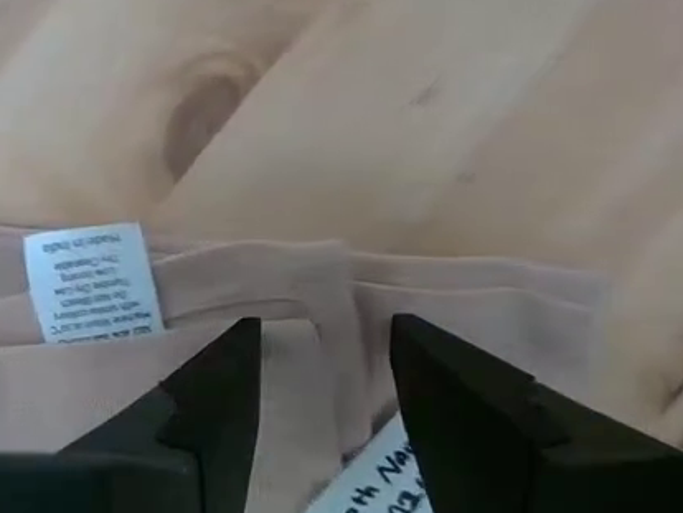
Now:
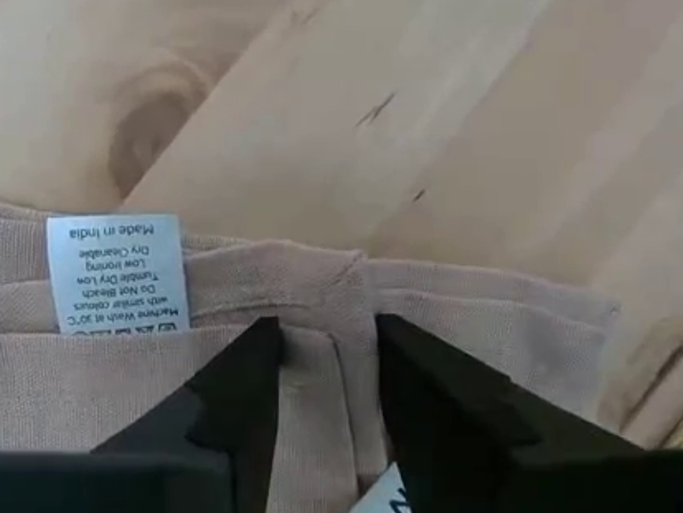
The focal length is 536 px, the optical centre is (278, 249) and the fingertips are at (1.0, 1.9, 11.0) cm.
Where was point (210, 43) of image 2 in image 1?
[263, 32]
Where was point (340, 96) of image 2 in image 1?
[388, 82]
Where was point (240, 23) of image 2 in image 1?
[293, 13]
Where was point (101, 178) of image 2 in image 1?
[153, 167]
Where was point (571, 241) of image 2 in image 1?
[613, 228]
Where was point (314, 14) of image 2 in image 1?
[366, 4]
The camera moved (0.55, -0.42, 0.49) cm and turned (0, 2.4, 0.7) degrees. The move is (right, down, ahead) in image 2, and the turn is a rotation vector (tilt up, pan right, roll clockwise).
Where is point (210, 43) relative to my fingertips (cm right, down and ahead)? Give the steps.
Match in image 1: (263, 32)
Lens distortion: small
Without the rotation = (263, 32) rotated by (0, -2.4, -0.7) degrees = (238, 32)
Parallax in x = 238 − 210 = 28 px
Pixels from centre = 238 − 278 = -40 px
Depth = (focal length × move right − pixels from centre × move ahead) / parallax = (536 × 0.55 − (-40) × 0.49) / 28 = (294.8 − (-19.6)) / 28 = 314.4 / 28 = 11.2 cm
Right of the camera = (x − centre x) × depth / focal length = (210 − 278) × 11.2 / 536 = -1.4 cm
Down from the camera = (y − centre y) × depth / focal length = (43 − 249) × 11.2 / 536 = -4.3 cm
From the fingertips = (right, down, depth) − fingertips = (-1.4, -4.3, 11.2) − (1.0, 1.9, 11.0) = (-2.4, -6.2, 0.2) cm
Is that point where the fingertips would close? no
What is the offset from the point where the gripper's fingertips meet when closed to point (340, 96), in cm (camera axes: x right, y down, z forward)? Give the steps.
Match in image 1: (388, 82)
Lens distortion: small
Without the rotation = (388, 82) rotated by (0, -2.4, -0.7) degrees = (363, 82)
Parallax in x = 363 − 340 = 23 px
Pixels from centre = 363 − 278 = 85 px
Depth = (focal length × move right − pixels from centre × move ahead) / parallax = (536 × 0.55 − 85 × 0.49) / 23 = (294.8 − 41.65) / 23 = 253.15 / 23 = 11.0 cm
Right of the camera = (x − centre x) × depth / focal length = (340 − 278) × 11.0 / 536 = 1.3 cm
Down from the camera = (y − centre y) × depth / focal length = (96 − 249) × 11.0 / 536 = -3.1 cm
From the fingertips = (right, down, depth) − fingertips = (1.3, -3.1, 11.0) − (1.0, 1.9, 11.0) = (0.3, -5.0, 0.0) cm
Is that point where the fingertips would close? no
